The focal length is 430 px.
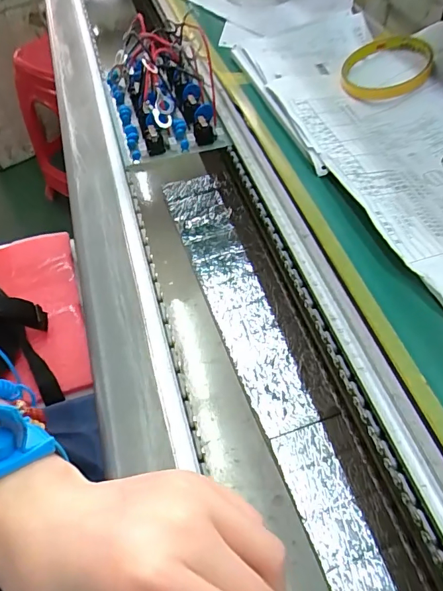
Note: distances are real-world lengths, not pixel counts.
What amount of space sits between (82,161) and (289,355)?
24.8cm

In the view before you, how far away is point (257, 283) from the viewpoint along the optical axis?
42.3 cm

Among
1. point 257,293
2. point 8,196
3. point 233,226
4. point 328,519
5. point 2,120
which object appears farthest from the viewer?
point 8,196

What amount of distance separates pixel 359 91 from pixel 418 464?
342 millimetres

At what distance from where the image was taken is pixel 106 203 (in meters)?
0.342

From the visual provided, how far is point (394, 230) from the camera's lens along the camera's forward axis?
30.1 centimetres

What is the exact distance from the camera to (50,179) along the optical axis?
1.409m

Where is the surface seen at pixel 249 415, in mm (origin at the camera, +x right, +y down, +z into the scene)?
(23, 99, 348)

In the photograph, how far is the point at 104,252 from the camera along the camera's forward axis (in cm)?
32.0

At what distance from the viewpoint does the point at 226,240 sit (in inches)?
18.24

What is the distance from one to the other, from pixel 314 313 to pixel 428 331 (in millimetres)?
72

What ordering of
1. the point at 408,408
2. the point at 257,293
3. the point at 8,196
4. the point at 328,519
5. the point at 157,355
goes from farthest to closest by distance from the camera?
the point at 8,196
the point at 257,293
the point at 328,519
the point at 157,355
the point at 408,408

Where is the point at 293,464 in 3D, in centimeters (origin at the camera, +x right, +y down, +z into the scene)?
(5.4, 12.8, 31.9)

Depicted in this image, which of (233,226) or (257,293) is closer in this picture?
(257,293)

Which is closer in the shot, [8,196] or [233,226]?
[233,226]

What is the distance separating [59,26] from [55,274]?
330mm

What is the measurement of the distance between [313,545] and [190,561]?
190 millimetres

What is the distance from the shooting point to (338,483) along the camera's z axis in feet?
1.011

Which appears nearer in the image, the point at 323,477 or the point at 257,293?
the point at 323,477

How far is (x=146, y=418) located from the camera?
0.768ft

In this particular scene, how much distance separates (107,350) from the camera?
0.267m

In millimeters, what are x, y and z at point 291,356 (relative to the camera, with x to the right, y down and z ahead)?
(62, 53, 373)

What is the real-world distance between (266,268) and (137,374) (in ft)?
0.723
